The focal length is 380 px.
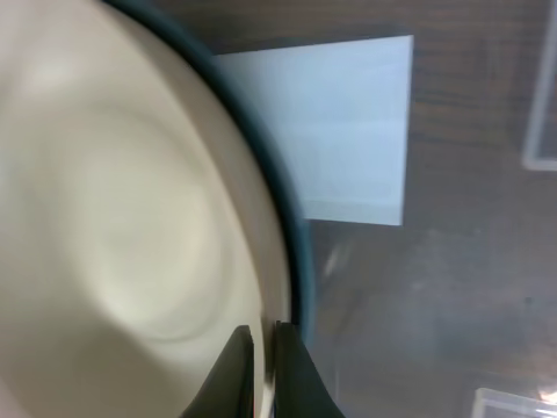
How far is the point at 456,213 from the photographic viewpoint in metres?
0.154

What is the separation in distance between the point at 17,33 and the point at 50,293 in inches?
5.21

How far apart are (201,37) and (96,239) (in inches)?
4.54

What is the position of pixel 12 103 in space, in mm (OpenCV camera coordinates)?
(-123, -49, 165)

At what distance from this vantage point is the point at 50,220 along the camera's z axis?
0.642ft

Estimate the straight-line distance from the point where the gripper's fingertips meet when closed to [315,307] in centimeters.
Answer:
9.8

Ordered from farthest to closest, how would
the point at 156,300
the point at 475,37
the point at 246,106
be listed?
the point at 156,300, the point at 246,106, the point at 475,37

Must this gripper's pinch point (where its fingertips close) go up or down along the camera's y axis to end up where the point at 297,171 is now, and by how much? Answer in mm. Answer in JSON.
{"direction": "up", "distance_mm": 51}

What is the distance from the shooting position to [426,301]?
16.9cm

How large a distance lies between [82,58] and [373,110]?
12.0cm

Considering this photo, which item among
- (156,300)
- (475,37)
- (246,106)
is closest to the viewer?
(475,37)

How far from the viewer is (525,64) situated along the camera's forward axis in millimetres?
132

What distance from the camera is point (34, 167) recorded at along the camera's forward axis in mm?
186

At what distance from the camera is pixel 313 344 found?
0.195 m

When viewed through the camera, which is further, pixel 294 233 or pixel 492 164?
pixel 294 233

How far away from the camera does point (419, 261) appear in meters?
0.165

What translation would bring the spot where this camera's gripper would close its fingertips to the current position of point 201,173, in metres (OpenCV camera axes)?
(-0.026, -0.049, 0.063)

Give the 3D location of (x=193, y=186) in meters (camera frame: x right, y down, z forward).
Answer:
(-0.037, -0.010, 0.163)

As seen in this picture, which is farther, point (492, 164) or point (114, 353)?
point (114, 353)

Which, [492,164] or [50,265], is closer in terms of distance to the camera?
[492,164]

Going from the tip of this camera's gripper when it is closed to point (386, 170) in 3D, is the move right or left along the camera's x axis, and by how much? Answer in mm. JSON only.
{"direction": "right", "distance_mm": 50}

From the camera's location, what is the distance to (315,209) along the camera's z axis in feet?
0.565

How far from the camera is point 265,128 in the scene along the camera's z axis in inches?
6.60

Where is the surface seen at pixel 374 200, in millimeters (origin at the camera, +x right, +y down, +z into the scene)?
(40, -4, 162)

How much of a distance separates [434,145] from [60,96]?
0.162 meters

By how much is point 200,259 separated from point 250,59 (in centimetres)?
9.1

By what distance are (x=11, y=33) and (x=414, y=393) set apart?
23.7cm
